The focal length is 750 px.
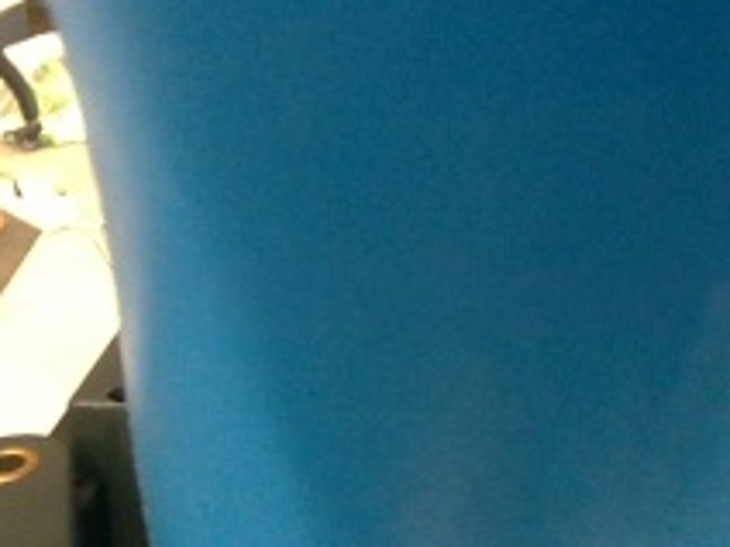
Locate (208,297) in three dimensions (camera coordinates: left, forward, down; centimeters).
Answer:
(1.1, 5.4, 0.2)

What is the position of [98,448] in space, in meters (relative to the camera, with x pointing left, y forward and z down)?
(0.033, 0.090, 0.022)

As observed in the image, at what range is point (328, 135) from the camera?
0.04 m

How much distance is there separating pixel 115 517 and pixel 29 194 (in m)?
1.93

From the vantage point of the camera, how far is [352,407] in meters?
0.05

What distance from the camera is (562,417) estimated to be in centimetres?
5.1

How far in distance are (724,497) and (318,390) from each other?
0.03 meters

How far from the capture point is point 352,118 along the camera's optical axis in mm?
45

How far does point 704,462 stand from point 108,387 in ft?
0.24

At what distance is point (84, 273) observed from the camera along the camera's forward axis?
1.60 metres

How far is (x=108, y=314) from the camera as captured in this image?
1477 millimetres

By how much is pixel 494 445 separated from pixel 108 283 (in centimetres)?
160.9

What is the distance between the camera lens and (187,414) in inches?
2.39

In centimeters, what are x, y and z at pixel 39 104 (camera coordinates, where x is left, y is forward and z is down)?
(94.0, 213.1, -48.7)

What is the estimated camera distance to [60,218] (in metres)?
1.74

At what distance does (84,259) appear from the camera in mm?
1637

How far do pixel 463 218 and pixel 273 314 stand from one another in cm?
1.5
